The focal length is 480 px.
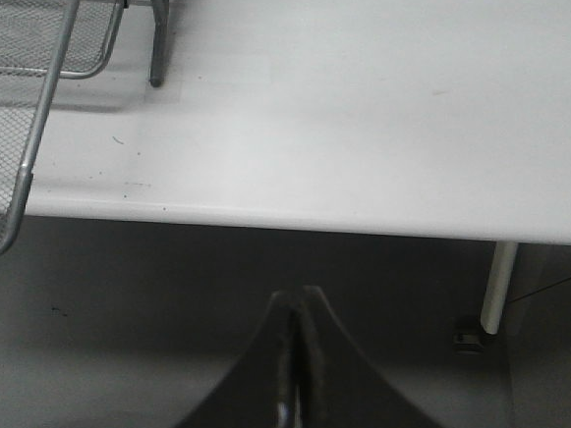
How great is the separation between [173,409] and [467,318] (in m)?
0.621

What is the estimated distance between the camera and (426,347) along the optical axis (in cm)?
100.2

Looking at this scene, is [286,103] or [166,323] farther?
[166,323]

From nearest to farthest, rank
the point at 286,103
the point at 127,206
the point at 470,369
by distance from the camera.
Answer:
the point at 127,206 < the point at 286,103 < the point at 470,369

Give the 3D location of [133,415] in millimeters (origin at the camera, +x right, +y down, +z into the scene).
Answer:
(-295, 391, 967)

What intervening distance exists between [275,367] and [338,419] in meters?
0.017

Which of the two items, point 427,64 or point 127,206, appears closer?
point 127,206

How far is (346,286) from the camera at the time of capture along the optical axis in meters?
1.032

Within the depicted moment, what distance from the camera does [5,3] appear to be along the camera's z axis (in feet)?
1.410

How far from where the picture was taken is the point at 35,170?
38.3 centimetres

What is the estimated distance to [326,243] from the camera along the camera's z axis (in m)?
1.008

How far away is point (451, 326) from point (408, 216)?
2.364 feet

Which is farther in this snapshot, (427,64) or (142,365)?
(142,365)

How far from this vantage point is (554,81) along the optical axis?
42.2 centimetres

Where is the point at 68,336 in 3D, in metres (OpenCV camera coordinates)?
(-0.445, 0.250, 1.017)

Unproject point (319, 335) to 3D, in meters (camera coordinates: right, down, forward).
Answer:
(0.006, 0.022, 0.089)

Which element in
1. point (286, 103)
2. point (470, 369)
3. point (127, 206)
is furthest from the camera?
point (470, 369)

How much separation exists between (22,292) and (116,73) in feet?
2.639

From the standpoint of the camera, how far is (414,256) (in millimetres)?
1033

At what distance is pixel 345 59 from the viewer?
0.426 meters

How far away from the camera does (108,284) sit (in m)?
1.046

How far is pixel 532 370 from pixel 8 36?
2.862ft

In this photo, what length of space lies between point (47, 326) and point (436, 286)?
0.816m
